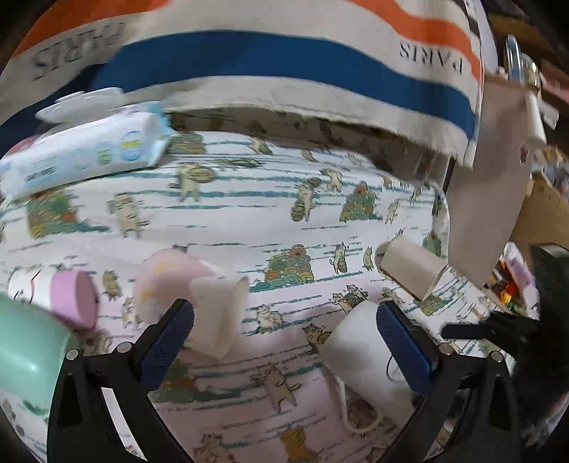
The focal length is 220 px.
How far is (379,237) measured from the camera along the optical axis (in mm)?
374

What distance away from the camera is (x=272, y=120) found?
33.9 cm

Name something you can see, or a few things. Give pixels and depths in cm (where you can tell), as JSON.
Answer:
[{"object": "pink-based cup", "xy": [60, 292]}, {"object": "striped towel", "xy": [285, 61], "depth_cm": 20.0}, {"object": "pink-and-white cup", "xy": [189, 292], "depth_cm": 15.3}, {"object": "mint cup", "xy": [25, 353]}]

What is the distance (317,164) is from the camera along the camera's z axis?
291mm

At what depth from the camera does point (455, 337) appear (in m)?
0.156

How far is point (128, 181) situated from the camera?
0.517 feet

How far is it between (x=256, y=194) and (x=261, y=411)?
21.1 cm

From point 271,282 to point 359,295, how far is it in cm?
12.9

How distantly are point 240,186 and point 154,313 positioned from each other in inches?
5.71

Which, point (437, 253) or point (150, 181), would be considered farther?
point (437, 253)

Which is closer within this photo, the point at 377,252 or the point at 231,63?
the point at 231,63

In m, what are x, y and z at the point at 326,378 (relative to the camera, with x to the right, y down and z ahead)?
(0.042, 0.138, 0.182)

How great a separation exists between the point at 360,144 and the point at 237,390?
499mm

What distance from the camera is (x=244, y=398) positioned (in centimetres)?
15.2

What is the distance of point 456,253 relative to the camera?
0.405 metres

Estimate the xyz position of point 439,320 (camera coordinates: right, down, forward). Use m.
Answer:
(0.248, 0.131, 0.264)

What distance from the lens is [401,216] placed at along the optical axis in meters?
0.381

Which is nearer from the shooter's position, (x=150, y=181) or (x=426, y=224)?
(x=150, y=181)
